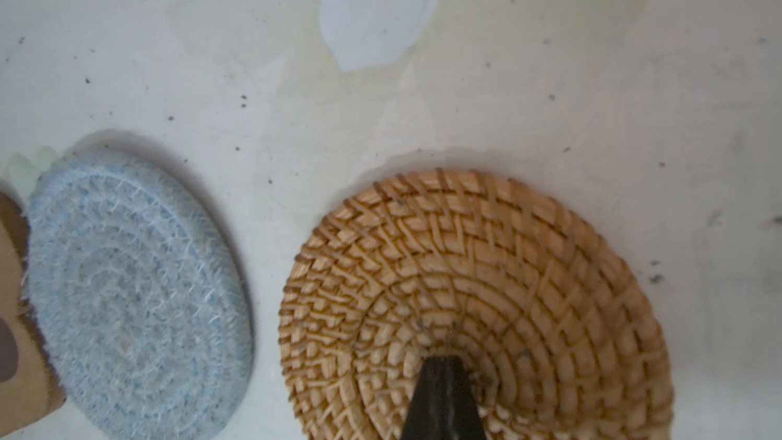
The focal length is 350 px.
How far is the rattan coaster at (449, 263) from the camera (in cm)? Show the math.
True size: about 10.3 cm
Edge pixels: (281, 320), (655, 320)
Size in the image = 655 - 281 = 374 px
Distance from the camera = focal length * true size / size in the image = 350 * 10.3 / 374 = 9.6 cm
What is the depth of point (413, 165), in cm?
9.6
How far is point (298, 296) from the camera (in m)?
0.10
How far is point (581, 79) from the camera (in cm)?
8.3
